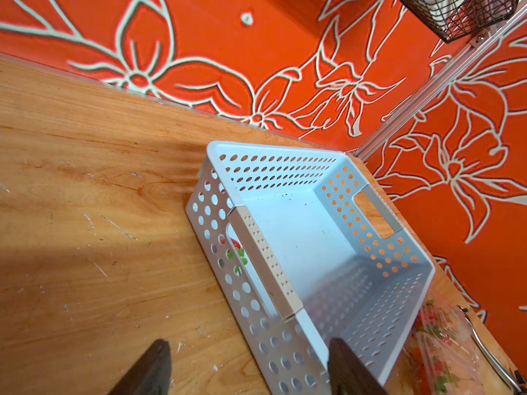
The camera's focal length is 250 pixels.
1. distance from camera to the container at pixel x=316, y=281, in mm? Leave out the unit.
310
2. Does the container at pixel x=316, y=281 sit on the left-hand side of the gripper in this picture?
nope
